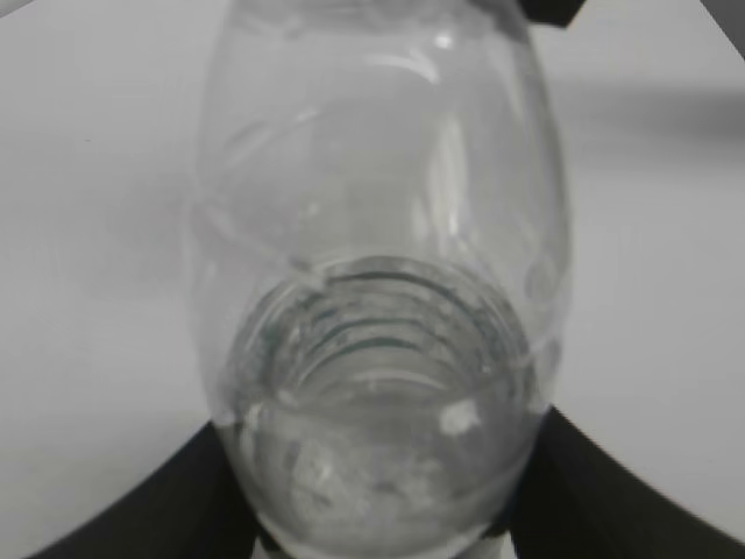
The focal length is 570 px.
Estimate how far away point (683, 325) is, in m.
0.211
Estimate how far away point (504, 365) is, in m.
0.199
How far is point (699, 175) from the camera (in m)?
0.282
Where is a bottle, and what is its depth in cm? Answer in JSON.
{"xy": [378, 249], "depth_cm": 25.3}
